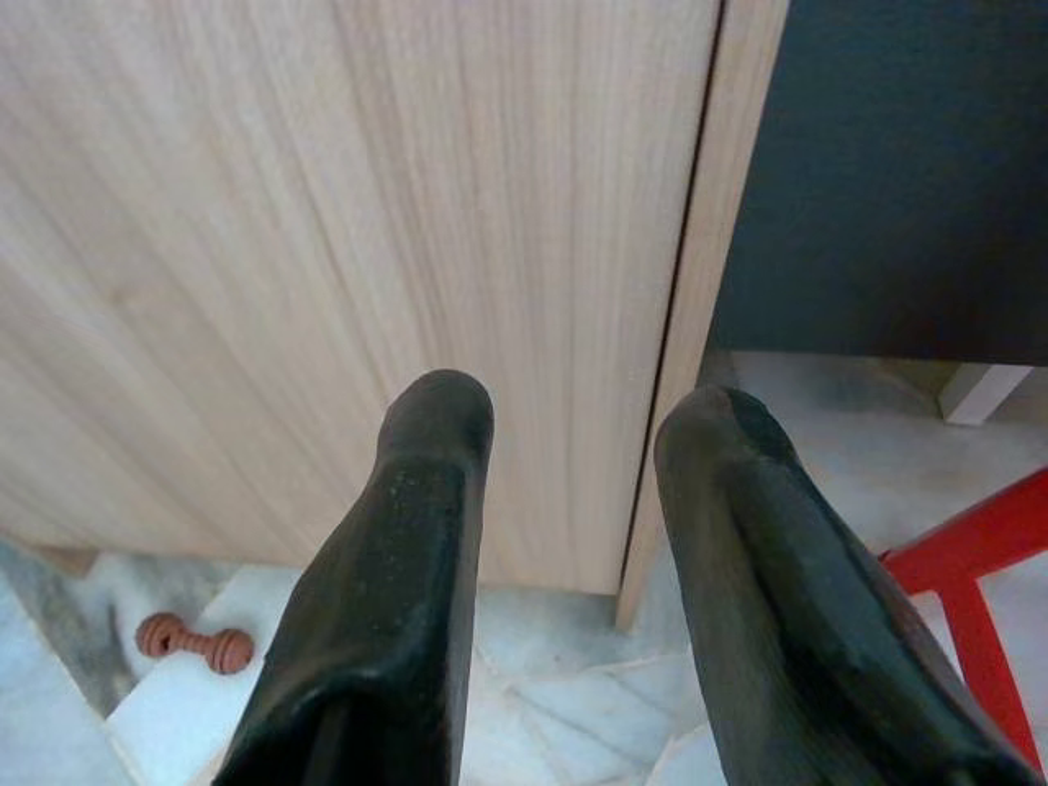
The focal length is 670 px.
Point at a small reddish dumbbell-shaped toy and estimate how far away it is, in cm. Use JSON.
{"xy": [194, 639], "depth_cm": 61.0}
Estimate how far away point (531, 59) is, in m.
0.189
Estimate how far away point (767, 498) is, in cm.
6.8
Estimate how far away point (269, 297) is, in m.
0.285
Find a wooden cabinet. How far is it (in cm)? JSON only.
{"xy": [328, 244], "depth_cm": 25.5}
